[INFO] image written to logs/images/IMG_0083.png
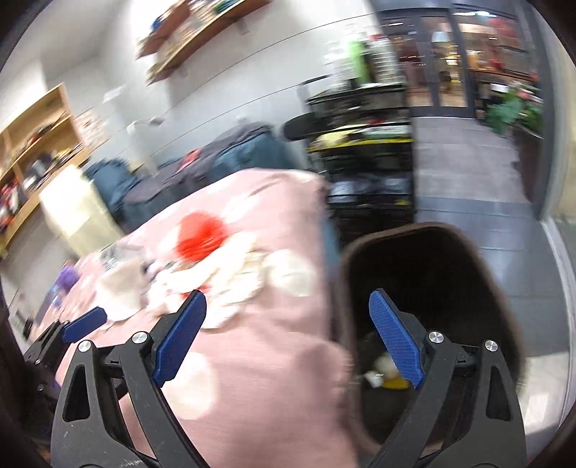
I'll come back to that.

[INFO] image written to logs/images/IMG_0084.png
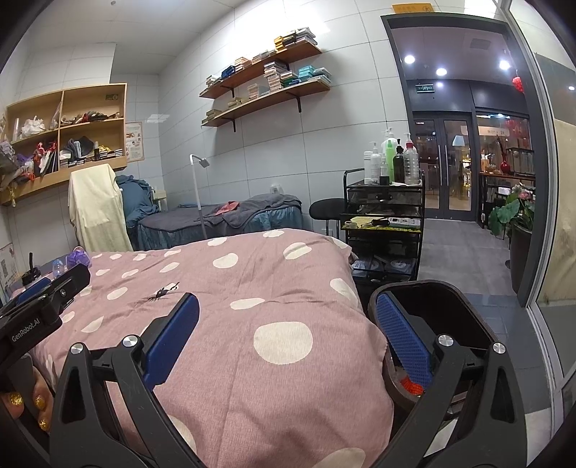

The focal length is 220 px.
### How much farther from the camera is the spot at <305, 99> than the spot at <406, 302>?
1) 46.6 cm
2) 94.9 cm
2

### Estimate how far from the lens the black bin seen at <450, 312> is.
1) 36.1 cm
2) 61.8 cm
1

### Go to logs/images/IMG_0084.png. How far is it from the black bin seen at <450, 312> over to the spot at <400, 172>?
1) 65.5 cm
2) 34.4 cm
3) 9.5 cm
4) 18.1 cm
1

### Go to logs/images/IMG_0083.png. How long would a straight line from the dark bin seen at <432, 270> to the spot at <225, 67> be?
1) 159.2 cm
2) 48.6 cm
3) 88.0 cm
1

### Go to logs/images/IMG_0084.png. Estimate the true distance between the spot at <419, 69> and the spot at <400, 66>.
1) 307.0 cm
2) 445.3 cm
1

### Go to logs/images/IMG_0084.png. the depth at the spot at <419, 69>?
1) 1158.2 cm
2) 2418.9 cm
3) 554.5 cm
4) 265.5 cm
4

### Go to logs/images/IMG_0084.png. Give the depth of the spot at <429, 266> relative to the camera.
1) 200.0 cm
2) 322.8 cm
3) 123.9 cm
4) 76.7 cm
1

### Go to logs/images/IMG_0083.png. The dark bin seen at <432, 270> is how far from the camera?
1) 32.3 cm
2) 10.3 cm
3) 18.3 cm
1

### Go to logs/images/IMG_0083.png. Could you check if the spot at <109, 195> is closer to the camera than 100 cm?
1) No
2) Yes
1

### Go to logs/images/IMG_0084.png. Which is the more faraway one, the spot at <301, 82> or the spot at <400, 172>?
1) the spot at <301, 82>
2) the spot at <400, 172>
1

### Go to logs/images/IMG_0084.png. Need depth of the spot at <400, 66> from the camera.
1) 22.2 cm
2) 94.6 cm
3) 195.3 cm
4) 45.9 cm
2

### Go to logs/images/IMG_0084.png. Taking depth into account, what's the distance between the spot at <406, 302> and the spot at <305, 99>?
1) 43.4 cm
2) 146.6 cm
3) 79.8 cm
2

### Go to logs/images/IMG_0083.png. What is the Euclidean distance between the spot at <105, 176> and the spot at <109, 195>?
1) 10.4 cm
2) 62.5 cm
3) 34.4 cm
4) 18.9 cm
3

